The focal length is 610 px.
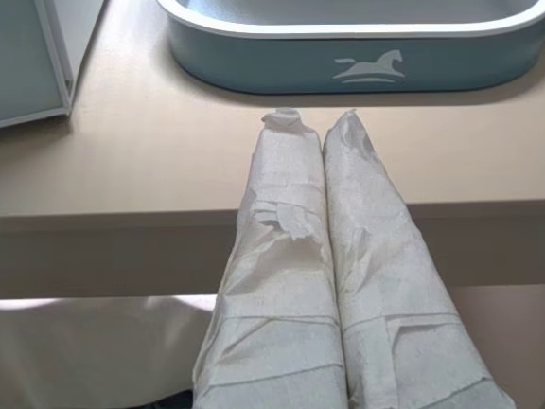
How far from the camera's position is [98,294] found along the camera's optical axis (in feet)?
1.581

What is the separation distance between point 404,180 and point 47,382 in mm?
520

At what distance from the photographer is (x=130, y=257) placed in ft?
1.457

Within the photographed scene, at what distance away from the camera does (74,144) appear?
46.1cm

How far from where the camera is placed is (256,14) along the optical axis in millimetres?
608

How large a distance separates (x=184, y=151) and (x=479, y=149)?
0.712ft

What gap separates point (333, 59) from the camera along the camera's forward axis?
0.481 meters

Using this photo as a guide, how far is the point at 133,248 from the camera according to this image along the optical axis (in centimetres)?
43.6

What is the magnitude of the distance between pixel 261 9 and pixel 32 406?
21.50 inches

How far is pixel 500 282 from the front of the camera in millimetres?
490

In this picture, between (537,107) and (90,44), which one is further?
(90,44)

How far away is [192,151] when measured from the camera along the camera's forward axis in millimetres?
452

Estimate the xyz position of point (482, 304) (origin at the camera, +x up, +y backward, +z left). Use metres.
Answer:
(-0.127, -0.787, -0.265)

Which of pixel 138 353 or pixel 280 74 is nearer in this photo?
pixel 280 74

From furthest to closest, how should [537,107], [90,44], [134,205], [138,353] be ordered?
[138,353]
[90,44]
[537,107]
[134,205]

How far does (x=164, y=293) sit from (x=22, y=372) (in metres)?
0.340

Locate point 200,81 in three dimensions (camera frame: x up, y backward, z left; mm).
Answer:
(104, -521, 62)

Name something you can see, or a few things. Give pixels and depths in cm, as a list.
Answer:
- table (225, 149): 45.5 cm
